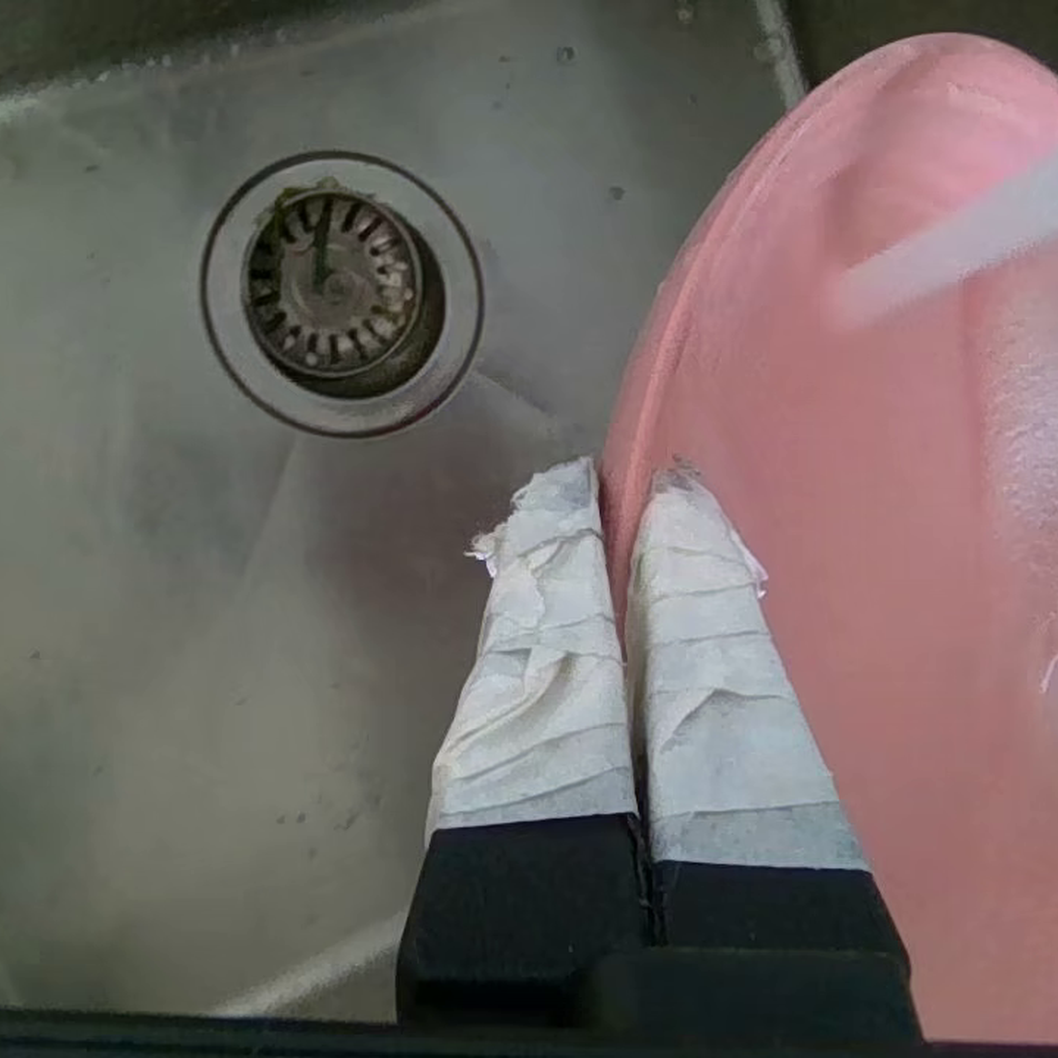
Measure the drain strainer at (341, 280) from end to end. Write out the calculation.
Actual size ≈ 11.8 cm
Opposite edges: (341, 155), (341, 434)
Size in pixels = 434 - 155 = 279 px
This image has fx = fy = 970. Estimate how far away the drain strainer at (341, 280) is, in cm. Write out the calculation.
Depth = focal length × actual size / size in pixels = 970 × 11.8 / 279 = 41.0 cm
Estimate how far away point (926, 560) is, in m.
0.179
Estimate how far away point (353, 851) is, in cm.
41.8
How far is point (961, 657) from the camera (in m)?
0.185
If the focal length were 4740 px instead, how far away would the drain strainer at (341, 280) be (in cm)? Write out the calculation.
Depth = focal length × actual size / size in pixels = 4740 × 11.8 / 279 = 200.5 cm
